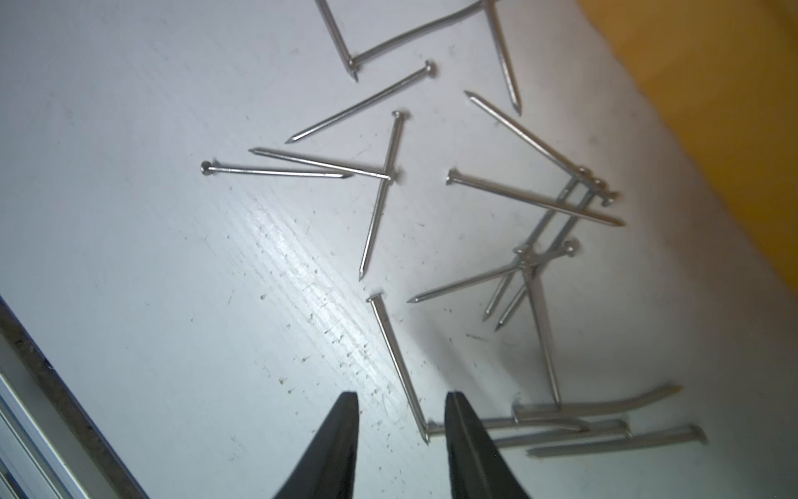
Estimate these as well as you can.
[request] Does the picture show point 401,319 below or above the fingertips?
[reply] In the picture, point 401,319 is above the fingertips.
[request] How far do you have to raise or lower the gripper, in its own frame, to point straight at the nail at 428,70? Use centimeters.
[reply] Move the gripper 9.7 centimeters up.
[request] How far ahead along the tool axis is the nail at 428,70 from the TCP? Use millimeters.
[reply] About 79 millimeters.
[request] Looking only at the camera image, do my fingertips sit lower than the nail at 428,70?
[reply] Yes.
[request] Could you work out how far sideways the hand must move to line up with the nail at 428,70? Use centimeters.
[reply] Close to 1.1 centimeters to the right.
